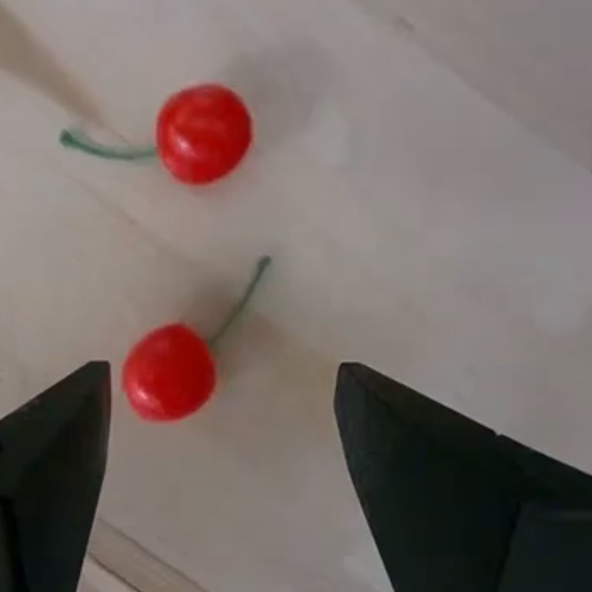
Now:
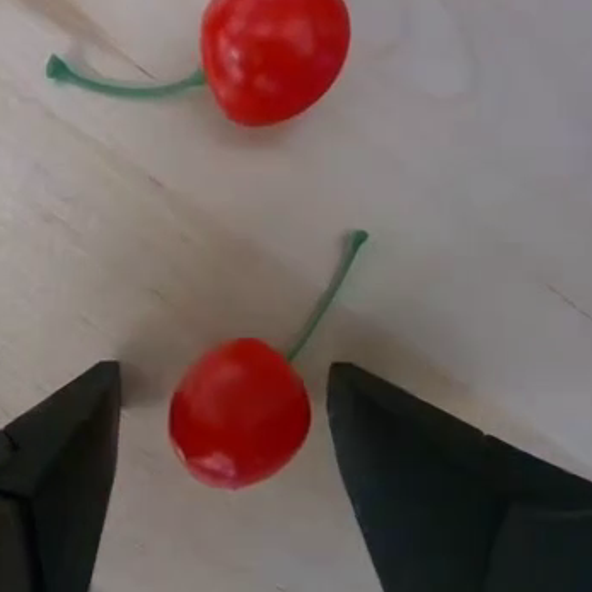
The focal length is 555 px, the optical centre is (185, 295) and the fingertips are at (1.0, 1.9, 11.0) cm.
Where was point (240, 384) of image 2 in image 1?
[168, 353]
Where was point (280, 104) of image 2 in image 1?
[208, 171]
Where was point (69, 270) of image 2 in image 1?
[68, 274]
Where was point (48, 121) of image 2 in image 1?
[58, 172]
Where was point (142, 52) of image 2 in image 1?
[123, 127]
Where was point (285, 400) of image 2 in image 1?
[201, 365]
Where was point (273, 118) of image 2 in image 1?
[204, 180]
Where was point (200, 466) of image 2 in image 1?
[140, 405]
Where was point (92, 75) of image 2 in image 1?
[89, 142]
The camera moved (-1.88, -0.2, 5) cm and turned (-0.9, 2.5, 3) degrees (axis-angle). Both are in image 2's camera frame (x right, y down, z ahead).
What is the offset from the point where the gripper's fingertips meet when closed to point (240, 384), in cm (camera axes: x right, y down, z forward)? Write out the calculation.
Match in image 1: (168, 353)
Lens distortion: small
Without the rotation = (168, 353) rotated by (0.9, -2.5, -3) degrees = (147, 346)
Shift in x = 147 − 240 = -93 px
Pixels from centre = 147 − 185 = -38 px
Depth = (focal length × move right − pixels from centre × move ahead) / shift = (555 × (-1.88) − (-38) × 5) / (-93) = (-1043.4 − (-190)) / (-93) = -853.4 / (-93) = 9.2 cm
Right of the camera = (x − centre x) × depth / focal length = (240 − 185) × 9.2 / 555 = 0.9 cm
Down from the camera = (y − centre y) × depth / focal length = (384 − 295) × 9.2 / 555 = 1.5 cm
From the fingertips = (right, down, depth) − fingertips = (0.9, 1.5, 9.2) − (1.0, 1.9, 11.0) = (-0.1, -0.4, -1.8) cm
Between the fingers? maybe
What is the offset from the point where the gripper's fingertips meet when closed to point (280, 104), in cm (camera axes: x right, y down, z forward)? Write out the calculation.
Match in image 1: (208, 171)
Lens distortion: small
Without the rotation = (208, 171) rotated by (0.9, -2.5, -3) degrees = (177, 161)
Shift in x = 177 − 280 = -103 px
Pixels from centre = 177 − 185 = -8 px
Depth = (focal length × move right − pixels from centre × move ahead) / shift = (555 × (-1.88) − (-8) × 5) / (-103) = (-1043.4 − (-40)) / (-103) = -1003.4 / (-103) = 9.7 cm
Right of the camera = (x − centre x) × depth / focal length = (280 − 185) × 9.7 / 555 = 1.7 cm
Down from the camera = (y − centre y) × depth / focal length = (104 − 295) × 9.7 / 555 = -3.3 cm
From the fingertips = (right, down, depth) − fingertips = (1.7, -3.3, 9.7) − (1.0, 1.9, 11.0) = (0.7, -5.2, -1.3) cm
Between the fingers? no
